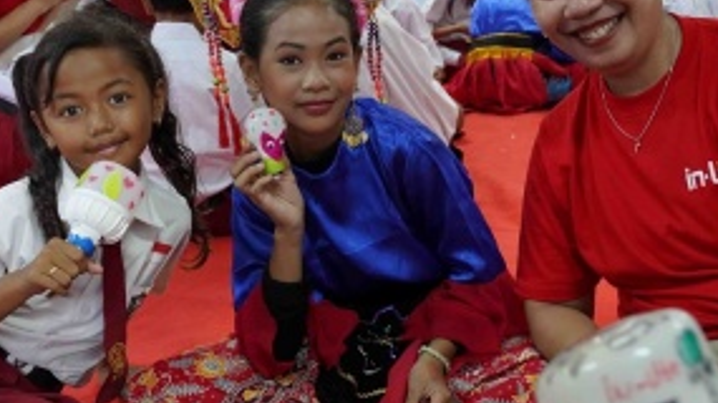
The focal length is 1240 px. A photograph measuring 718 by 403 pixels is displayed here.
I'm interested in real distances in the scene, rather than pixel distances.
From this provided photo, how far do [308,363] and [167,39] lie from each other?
4.81ft

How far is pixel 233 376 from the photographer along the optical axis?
2210 millimetres

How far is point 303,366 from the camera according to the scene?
7.26 feet

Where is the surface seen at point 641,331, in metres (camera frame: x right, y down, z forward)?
(0.17, 0.08, 0.73)

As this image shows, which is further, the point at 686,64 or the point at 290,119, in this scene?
the point at 290,119

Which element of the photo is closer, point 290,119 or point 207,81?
point 290,119

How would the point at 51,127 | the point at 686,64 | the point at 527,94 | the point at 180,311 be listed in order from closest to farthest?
the point at 686,64 < the point at 51,127 < the point at 180,311 < the point at 527,94

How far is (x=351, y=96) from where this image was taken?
7.26 ft

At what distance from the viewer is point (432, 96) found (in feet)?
13.7

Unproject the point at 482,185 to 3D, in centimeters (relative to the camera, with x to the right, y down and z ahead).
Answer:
(40, -5, 402)

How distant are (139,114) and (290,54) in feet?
0.92

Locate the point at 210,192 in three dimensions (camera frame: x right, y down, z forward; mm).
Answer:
(-419, -24, 3522)

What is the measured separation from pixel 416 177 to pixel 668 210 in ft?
1.78

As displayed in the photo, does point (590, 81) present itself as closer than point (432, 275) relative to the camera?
Yes

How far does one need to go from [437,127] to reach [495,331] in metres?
2.16

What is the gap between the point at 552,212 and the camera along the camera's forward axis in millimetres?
1855

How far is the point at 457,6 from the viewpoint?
6.20 m

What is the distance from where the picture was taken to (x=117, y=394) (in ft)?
7.36

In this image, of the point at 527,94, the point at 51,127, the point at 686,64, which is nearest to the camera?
the point at 686,64

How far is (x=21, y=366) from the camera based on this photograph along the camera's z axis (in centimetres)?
210

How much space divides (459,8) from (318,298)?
164 inches

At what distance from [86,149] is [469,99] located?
11.0 ft

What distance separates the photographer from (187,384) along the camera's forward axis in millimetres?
2192
